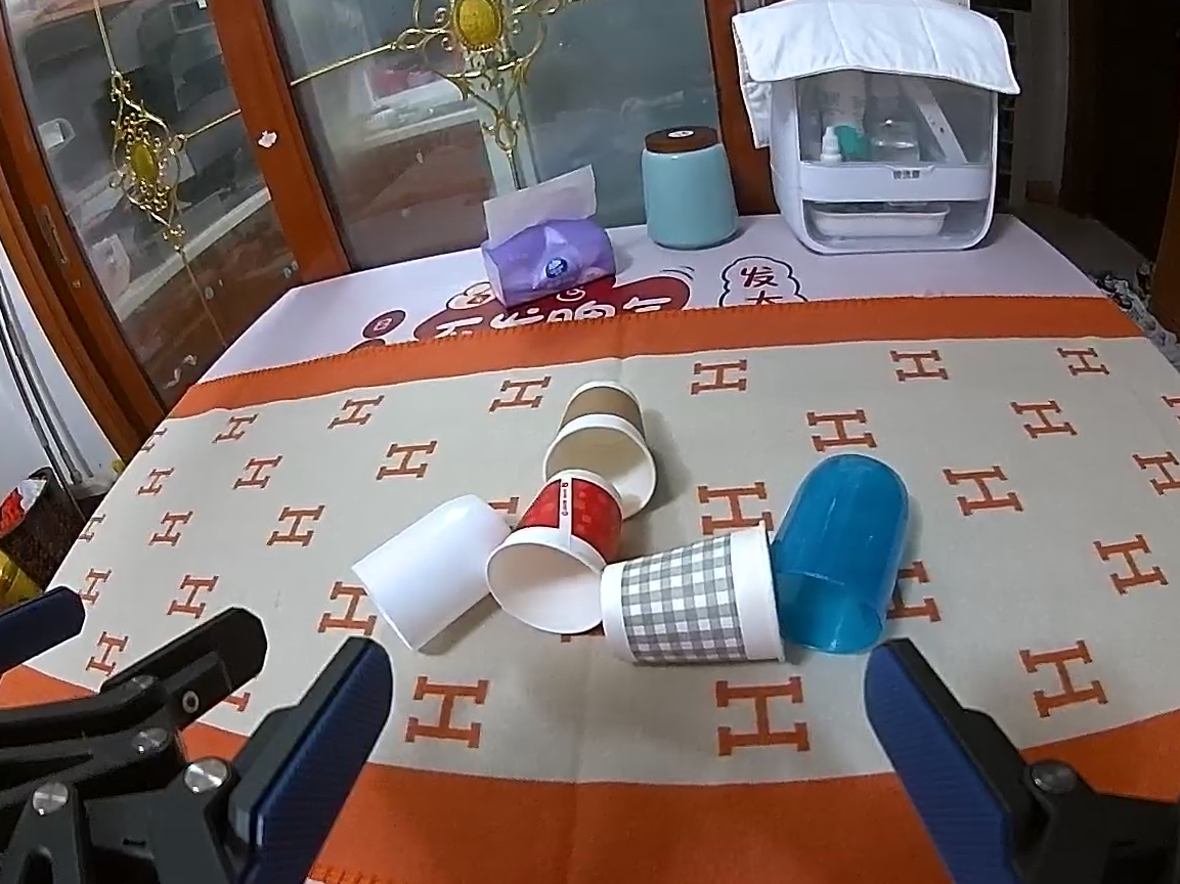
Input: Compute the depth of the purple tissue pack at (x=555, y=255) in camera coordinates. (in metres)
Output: The purple tissue pack at (x=555, y=255) sits about 0.656m away.
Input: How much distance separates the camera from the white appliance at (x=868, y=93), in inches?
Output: Maybe 21.4in.
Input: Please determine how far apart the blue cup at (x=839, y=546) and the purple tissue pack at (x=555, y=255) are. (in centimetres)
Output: ~48.9cm
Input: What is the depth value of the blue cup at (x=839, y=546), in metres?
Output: It's 0.293m away.
